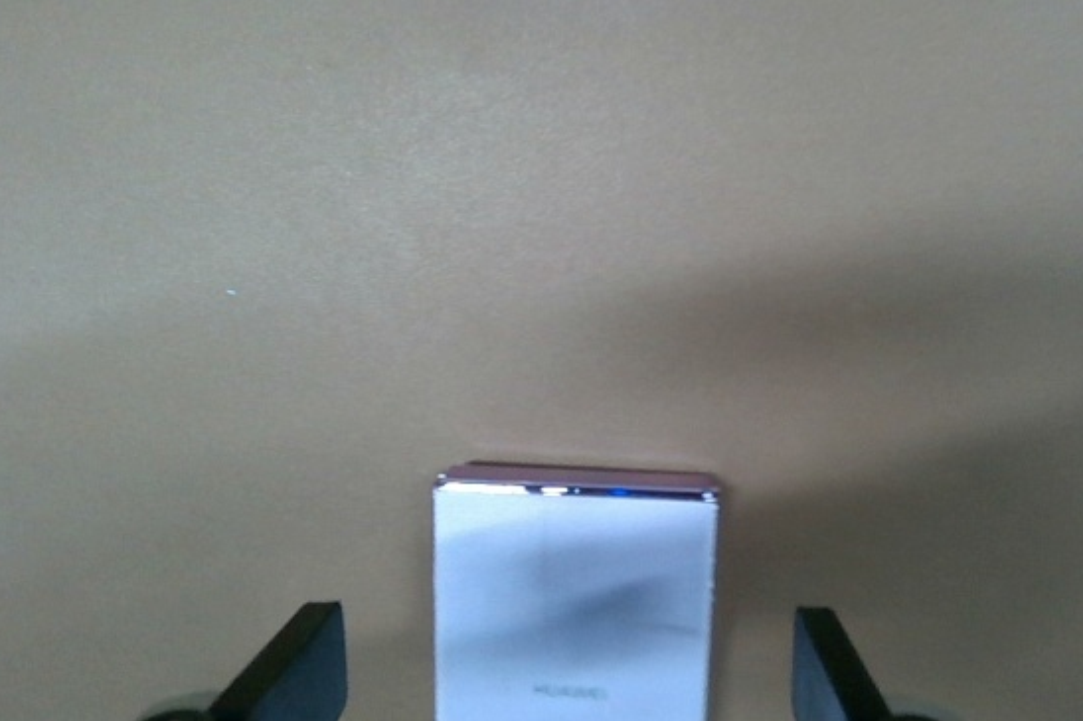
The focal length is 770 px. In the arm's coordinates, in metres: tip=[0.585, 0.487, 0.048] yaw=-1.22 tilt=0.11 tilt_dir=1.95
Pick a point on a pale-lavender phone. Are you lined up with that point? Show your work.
Pale-lavender phone: pixel (576, 621)
Going straight down, the gripper lands at: (599, 560)
Error right in the picture ≈ -0.006 m
Error up in the picture ≈ -0.017 m
Picture right, in the arm's axes = (cos(yaw), sin(yaw)) = (cos(-1.22), sin(-1.22)) = (0.344, -0.939)
Picture up, in the arm's axes = (-sin(yaw), cos(yaw)) = (0.939, 0.344)
Move = error right × picture right + error up × picture up = -0.006 × (0.344, -0.939) + (-0.017) × (0.939, 0.344) = (-0.018, 0.000) m
New position = tip + move = (0.585, 0.487) + (-0.018, 0.000) = (0.567, 0.487) m
Distance to move = √((-0.018)² + 0.000²) = 0.018 m
Lined up (within 0.02 m)? 0.018 < 0.02, so yes
